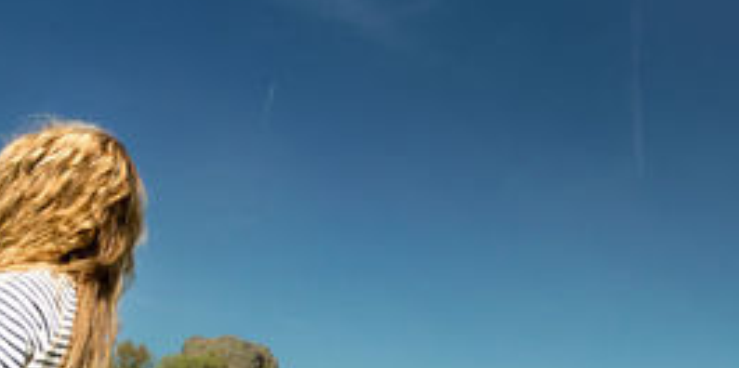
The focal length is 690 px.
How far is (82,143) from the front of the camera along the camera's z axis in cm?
296

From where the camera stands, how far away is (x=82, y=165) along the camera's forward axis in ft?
9.46

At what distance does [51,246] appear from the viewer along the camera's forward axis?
8.93 ft

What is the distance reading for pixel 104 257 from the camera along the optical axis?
2783mm

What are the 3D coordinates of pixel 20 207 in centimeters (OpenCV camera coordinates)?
(-112, 5, 282)

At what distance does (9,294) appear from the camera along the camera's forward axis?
2.51m

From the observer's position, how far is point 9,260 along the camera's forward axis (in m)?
2.72

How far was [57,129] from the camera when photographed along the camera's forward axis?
3.10 m

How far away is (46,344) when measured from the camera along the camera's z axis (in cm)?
249

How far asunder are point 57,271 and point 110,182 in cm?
37

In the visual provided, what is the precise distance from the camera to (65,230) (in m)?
2.74

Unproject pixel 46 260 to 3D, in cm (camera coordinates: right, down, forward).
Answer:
(-100, 22, 273)

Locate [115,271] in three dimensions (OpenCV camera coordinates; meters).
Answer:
(-0.84, 0.29, 2.90)
